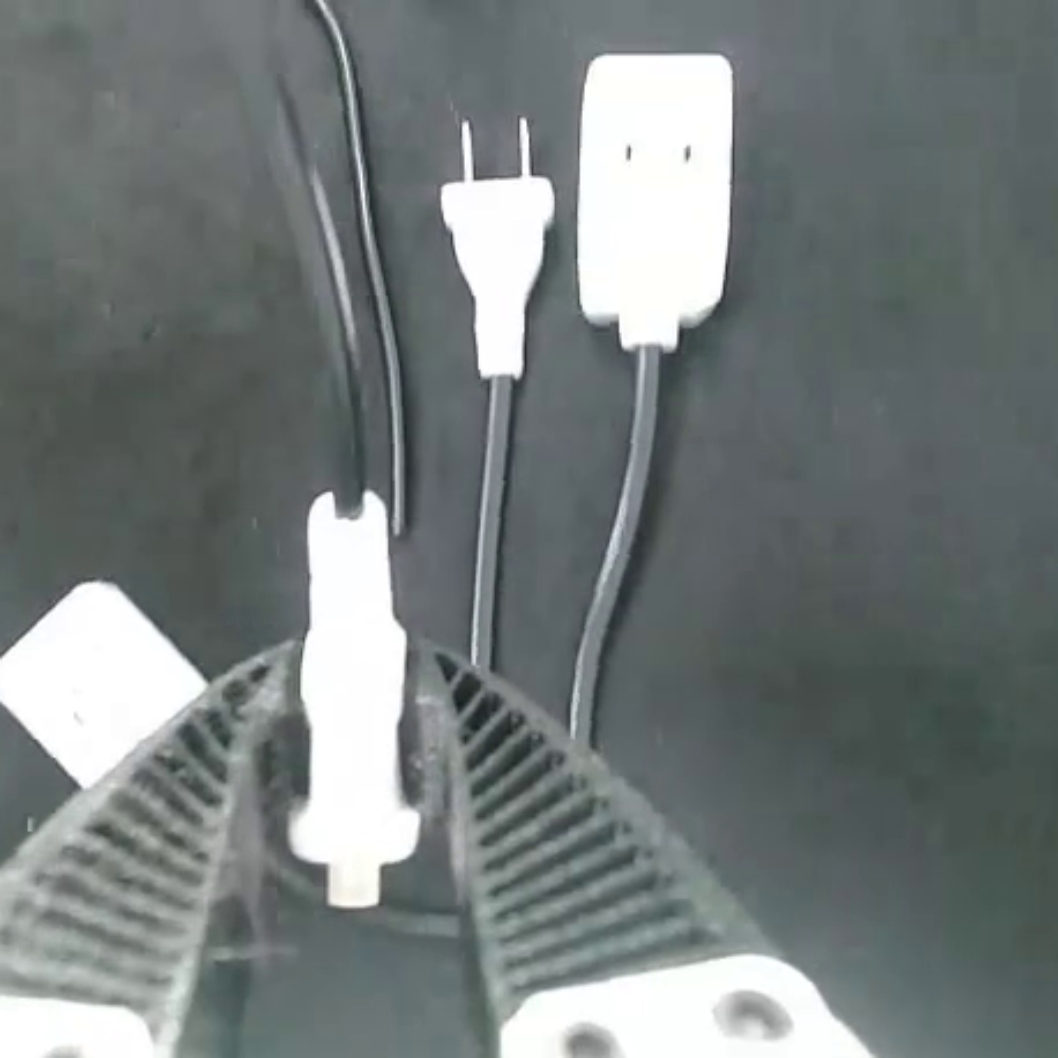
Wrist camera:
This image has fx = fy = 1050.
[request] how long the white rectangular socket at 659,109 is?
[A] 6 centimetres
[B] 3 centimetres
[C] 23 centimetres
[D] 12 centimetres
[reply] [A]
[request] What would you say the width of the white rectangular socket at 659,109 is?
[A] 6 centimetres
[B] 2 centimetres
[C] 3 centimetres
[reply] [C]
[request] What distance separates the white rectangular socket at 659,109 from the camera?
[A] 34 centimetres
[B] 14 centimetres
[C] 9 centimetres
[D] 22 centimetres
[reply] [D]
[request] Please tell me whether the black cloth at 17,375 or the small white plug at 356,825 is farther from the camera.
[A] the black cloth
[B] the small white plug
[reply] [A]
